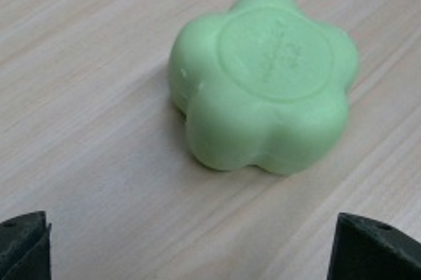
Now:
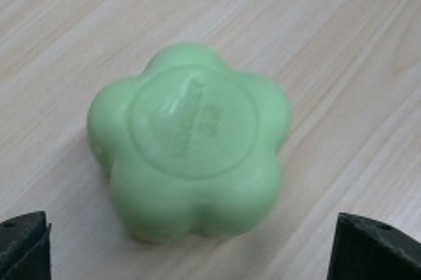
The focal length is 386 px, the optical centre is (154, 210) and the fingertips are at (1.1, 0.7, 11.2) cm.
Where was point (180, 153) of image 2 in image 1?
[263, 78]
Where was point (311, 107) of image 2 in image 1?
[364, 76]
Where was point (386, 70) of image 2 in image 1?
out of view
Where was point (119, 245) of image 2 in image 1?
[183, 171]
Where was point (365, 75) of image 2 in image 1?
[413, 55]
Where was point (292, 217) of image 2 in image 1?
[342, 168]
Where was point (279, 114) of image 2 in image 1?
[351, 61]
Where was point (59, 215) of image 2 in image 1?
[128, 139]
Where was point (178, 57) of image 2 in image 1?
[263, 1]
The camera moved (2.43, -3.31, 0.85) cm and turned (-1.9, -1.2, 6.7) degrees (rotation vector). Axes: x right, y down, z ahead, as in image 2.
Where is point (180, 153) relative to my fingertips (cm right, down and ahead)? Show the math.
In image 1: (263, 78)
Lens distortion: small
With the camera's turn undone = (263, 78) rotated by (1.9, 1.2, -6.7) degrees = (256, 50)
Disparity in y = 50 - 153 = -103 px
Pixels from centre = 50 - 210 = -160 px
Depth = (focal length * move down - pixels from centre * move ahead) / disparity = (386 * (-3.31) - (-160) * 0.85) / (-103) = (-1277.66 - (-136)) / (-103) = -1141.66 / (-103) = 11.1 cm
Right of the camera = (x - centre x) * depth / focal length = (180 - 154) * 11.1 / 386 = 0.7 cm
Down from the camera = (y - centre y) * depth / focal length = (153 - 210) * 11.1 / 386 = -1.6 cm
Offset = (right, down, depth) - fingertips = (0.7, -1.6, 11.1) - (1.1, 0.7, 11.2) = (-0.4, -2.3, -0.1) cm
Is that point where the fingertips would close? no
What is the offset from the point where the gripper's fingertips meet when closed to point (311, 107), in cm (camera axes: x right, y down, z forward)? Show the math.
In image 1: (364, 76)
Lens distortion: small
With the camera's turn undone = (364, 76) rotated by (1.9, 1.2, -6.7) degrees = (359, 35)
Disparity in y = 35 - 107 = -72 px
Pixels from centre = 35 - 210 = -175 px
Depth = (focal length * move down - pixels from centre * move ahead) / disparity = (386 * (-3.31) - (-175) * 0.85) / (-72) = (-1277.66 - (-148.75)) / (-72) = -1128.91 / (-72) = 15.7 cm
Right of the camera = (x - centre x) * depth / focal length = (311 - 154) * 15.7 / 386 = 6.4 cm
Down from the camera = (y - centre y) * depth / focal length = (107 - 210) * 15.7 / 386 = -4.2 cm
Offset = (right, down, depth) - fingertips = (6.4, -4.2, 15.7) - (1.1, 0.7, 11.2) = (5.3, -4.9, 4.5) cm
Is that point where the fingertips would close? no
